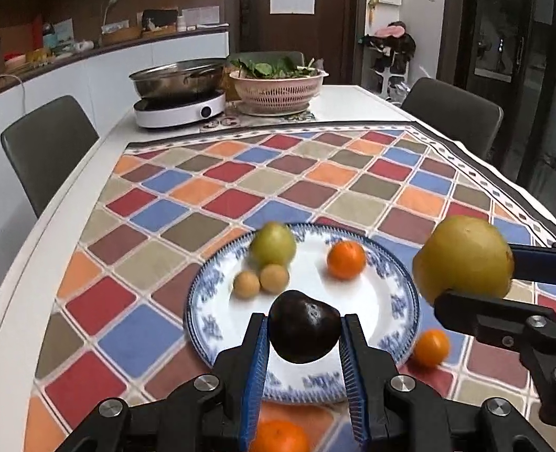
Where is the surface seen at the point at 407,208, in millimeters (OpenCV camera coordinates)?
(187, -27, 439)

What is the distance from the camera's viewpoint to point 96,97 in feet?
5.428

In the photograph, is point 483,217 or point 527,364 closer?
point 527,364

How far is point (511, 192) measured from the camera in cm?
48.5

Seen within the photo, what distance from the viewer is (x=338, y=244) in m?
0.321

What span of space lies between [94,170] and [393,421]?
69.4 cm

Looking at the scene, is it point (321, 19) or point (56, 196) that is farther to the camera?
point (321, 19)

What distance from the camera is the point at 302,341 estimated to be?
0.108 meters

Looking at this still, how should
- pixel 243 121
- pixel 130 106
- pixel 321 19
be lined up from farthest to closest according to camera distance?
pixel 321 19 → pixel 130 106 → pixel 243 121

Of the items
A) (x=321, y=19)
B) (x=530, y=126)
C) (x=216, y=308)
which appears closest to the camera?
(x=216, y=308)

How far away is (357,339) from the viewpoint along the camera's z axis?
0.099 m

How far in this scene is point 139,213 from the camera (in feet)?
1.471

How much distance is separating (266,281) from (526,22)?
179.1 cm

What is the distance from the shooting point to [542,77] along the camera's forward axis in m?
1.040

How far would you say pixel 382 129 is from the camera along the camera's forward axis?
73.1 cm

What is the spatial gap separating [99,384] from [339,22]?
2609 millimetres

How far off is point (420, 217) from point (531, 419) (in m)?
0.305

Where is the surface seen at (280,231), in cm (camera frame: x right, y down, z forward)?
(0.3, 0.6, 32.4)

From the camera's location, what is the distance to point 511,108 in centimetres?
130.7

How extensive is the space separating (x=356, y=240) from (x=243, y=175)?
24.6 centimetres

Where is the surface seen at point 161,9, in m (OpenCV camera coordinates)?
(-0.787, -1.420, 1.667)

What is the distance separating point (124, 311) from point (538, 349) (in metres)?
0.336

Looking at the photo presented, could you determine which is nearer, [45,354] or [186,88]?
[45,354]
